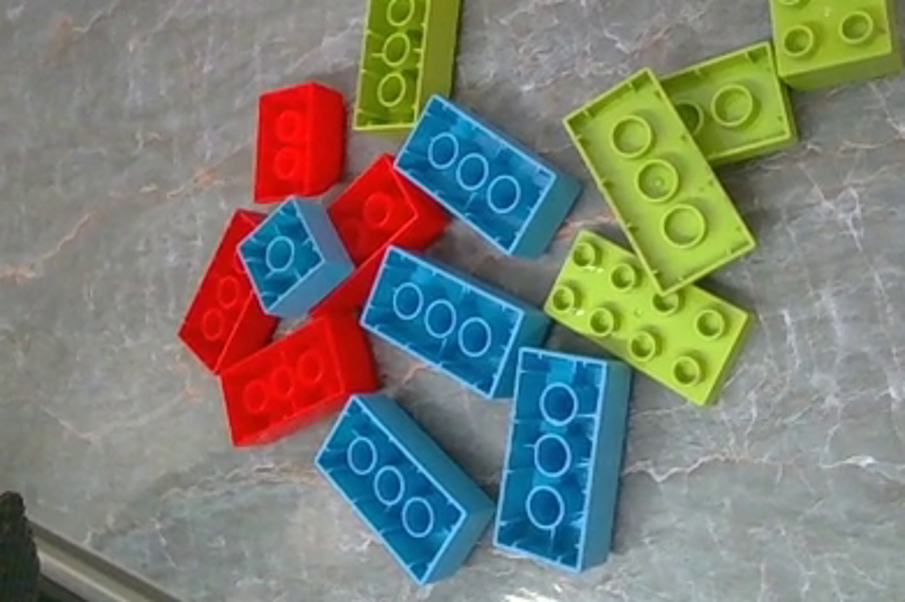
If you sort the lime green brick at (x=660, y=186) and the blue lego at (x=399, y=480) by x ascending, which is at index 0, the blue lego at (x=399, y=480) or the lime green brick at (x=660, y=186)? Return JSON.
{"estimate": "the blue lego"}

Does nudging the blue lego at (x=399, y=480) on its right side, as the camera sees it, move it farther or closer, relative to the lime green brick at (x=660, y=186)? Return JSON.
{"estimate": "farther"}

